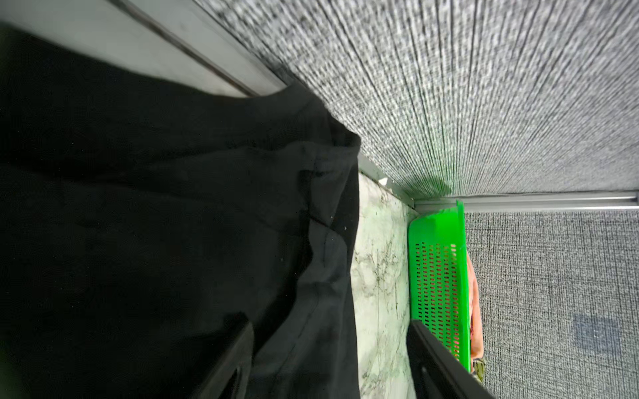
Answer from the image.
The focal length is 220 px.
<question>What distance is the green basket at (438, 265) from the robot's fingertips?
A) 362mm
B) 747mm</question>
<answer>A)</answer>
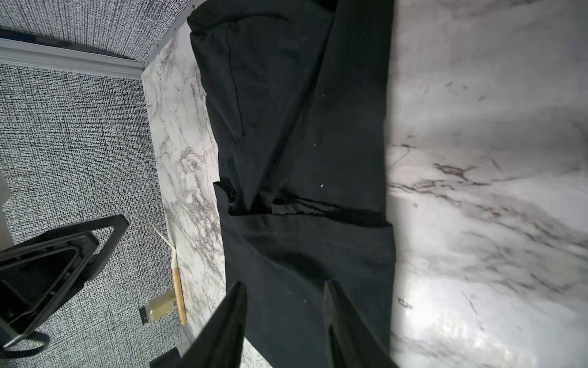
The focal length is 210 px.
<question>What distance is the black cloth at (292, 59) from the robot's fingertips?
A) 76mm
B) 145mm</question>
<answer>B)</answer>
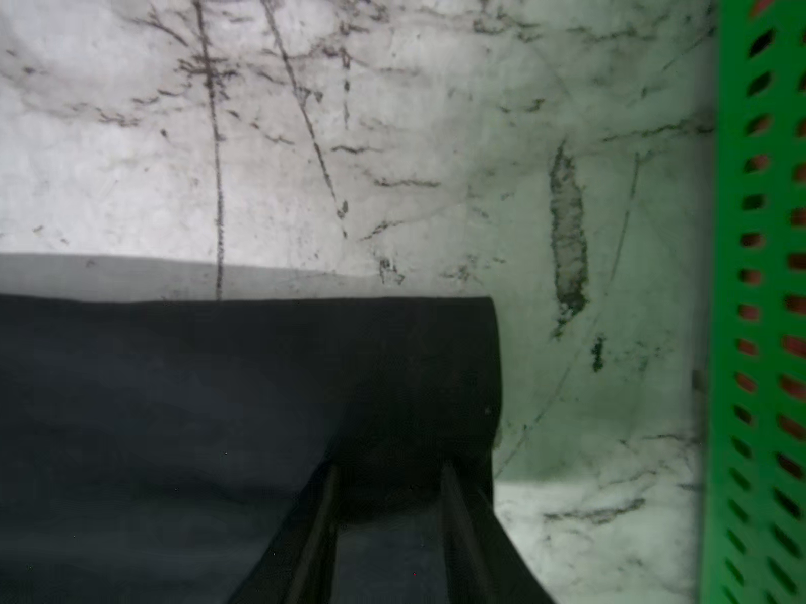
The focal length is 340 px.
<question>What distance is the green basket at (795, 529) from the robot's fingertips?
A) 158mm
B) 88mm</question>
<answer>B)</answer>
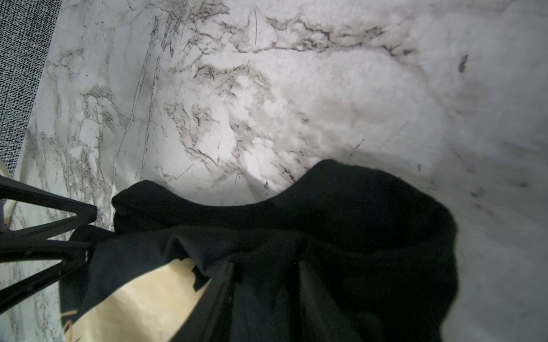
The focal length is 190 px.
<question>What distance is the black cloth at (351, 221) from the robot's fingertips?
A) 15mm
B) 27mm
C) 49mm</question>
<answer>C)</answer>
